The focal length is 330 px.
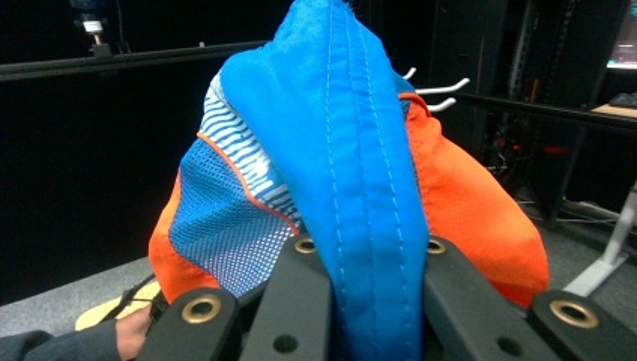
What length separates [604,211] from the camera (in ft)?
6.01

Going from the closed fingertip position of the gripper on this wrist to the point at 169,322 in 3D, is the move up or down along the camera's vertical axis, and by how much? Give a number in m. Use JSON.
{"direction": "down", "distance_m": 0.018}

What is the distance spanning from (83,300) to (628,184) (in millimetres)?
2708

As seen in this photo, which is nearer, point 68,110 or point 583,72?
point 68,110

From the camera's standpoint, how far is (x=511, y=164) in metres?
1.92

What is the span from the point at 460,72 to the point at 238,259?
6.228 ft

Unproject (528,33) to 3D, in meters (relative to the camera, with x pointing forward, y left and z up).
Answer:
(1.772, -1.150, 0.800)

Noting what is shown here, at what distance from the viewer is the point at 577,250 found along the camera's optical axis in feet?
5.21

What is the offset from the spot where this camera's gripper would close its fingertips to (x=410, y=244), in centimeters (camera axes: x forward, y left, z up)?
(-4.3, -1.1, -0.7)

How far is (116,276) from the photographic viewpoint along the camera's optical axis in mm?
1443

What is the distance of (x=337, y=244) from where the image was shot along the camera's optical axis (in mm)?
69

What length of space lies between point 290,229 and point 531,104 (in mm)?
1157

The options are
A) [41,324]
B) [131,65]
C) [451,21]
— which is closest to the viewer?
[131,65]

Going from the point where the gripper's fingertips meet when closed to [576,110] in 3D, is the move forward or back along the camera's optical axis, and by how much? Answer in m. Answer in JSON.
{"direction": "forward", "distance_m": 0.823}

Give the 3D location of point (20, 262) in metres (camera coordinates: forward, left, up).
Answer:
(1.216, 1.115, -0.308)

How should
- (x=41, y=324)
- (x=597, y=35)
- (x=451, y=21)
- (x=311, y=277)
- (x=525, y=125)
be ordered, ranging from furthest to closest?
(x=525, y=125)
(x=451, y=21)
(x=597, y=35)
(x=41, y=324)
(x=311, y=277)

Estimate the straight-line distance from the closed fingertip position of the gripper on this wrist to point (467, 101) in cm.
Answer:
125.1

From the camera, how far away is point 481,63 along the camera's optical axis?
64.55 inches

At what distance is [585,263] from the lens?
150.6cm

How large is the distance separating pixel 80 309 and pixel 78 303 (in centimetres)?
3.9

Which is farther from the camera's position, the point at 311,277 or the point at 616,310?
the point at 616,310

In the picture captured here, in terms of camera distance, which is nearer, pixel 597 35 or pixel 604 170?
pixel 597 35

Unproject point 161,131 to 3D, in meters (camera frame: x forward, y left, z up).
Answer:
(1.252, 0.602, 0.186)

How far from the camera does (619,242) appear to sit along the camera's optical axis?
1394 millimetres

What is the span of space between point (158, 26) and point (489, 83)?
4.984 feet

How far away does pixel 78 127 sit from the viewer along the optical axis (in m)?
1.11

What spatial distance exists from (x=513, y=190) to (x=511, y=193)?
0.02 m
